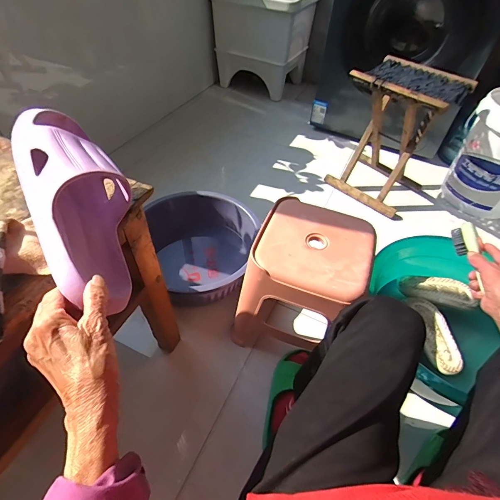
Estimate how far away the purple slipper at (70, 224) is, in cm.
35.7
